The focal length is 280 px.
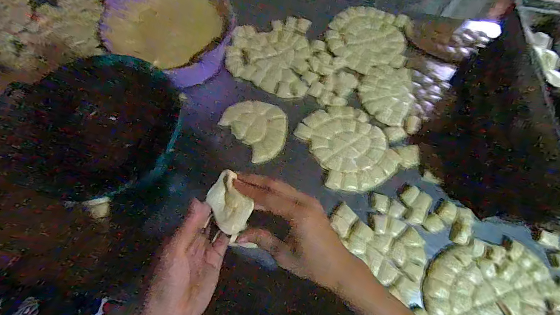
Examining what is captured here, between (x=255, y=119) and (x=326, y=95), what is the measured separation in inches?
7.49

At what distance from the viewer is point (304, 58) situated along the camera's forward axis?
0.751 metres

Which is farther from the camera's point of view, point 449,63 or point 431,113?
point 449,63

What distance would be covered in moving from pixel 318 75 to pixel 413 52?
281mm

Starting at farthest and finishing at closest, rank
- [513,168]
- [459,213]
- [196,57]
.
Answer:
[196,57] > [459,213] > [513,168]

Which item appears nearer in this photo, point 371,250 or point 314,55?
point 371,250

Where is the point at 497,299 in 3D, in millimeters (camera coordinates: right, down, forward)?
(427, 279, 551)

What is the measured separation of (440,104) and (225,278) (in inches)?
26.20

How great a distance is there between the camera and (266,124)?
26.47 inches

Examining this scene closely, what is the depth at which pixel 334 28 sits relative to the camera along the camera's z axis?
31.08 inches

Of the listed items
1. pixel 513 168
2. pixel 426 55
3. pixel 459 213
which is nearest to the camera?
pixel 513 168

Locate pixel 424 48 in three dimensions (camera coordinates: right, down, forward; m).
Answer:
(0.405, -0.305, 0.787)

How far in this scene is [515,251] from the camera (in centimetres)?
57.9

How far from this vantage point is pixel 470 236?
58.8 centimetres

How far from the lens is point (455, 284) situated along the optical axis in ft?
1.809

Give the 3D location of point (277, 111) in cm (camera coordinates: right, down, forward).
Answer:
(-0.6, -11.4, 69.1)

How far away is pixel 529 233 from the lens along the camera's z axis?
59.4 cm

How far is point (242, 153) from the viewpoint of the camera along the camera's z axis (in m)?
0.632

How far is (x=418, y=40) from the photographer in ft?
2.571

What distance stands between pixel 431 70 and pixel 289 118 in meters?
0.434

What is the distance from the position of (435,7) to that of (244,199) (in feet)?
4.363

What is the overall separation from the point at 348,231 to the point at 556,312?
1.397ft
